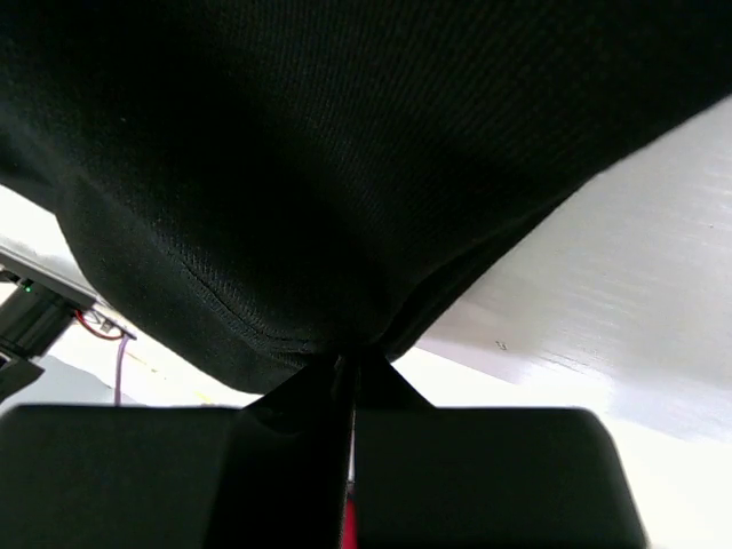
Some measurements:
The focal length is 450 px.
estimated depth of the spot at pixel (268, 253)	9.2 centimetres.
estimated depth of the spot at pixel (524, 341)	11.0 centimetres.
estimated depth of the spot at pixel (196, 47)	6.9 centimetres.
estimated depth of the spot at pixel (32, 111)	7.7 centimetres.
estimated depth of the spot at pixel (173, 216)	8.7 centimetres.
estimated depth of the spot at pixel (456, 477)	3.1 centimetres.
